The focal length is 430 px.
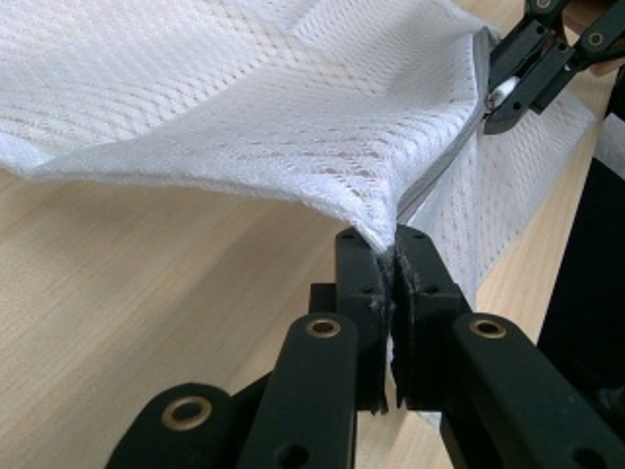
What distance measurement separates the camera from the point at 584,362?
0.295 metres

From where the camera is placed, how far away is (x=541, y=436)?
4.8cm

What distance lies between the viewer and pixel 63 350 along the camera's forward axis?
0.137m

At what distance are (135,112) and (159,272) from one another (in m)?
0.069

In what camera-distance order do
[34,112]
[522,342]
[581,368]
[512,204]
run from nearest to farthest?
[522,342], [34,112], [512,204], [581,368]

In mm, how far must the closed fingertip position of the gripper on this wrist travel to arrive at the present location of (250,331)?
67

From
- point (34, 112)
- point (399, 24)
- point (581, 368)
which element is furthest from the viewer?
point (581, 368)

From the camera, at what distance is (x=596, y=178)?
32.5 centimetres

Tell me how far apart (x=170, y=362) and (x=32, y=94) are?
11.4 centimetres

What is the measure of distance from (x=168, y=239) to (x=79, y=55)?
89 mm

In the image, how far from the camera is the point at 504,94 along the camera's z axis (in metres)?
0.161

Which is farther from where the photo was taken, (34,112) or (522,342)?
(34,112)

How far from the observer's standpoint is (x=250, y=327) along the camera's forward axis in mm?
158

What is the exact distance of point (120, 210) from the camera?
0.161 metres

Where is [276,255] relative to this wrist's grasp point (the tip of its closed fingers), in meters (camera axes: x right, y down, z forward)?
(-0.032, 0.001, 0.061)

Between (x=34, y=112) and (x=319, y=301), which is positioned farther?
(x=34, y=112)

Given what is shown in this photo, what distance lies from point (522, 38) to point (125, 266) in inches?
6.77

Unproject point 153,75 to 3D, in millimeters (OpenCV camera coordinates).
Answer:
(-69, -69, 189)

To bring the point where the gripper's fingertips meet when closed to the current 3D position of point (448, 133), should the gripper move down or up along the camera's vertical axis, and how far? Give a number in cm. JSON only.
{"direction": "up", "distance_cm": 4.2}

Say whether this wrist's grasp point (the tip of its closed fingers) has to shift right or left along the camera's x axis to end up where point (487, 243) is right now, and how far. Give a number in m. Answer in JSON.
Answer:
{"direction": "right", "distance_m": 0.072}

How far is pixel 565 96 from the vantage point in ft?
0.979

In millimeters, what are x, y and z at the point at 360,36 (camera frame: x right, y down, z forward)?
(28, -117, 248)

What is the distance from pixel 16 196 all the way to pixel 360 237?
12.5 cm

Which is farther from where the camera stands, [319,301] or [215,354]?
[215,354]

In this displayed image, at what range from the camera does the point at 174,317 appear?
5.97 inches

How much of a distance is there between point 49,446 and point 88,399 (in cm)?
1.5

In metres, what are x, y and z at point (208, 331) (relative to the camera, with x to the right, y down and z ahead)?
(-0.037, 0.034, 0.153)
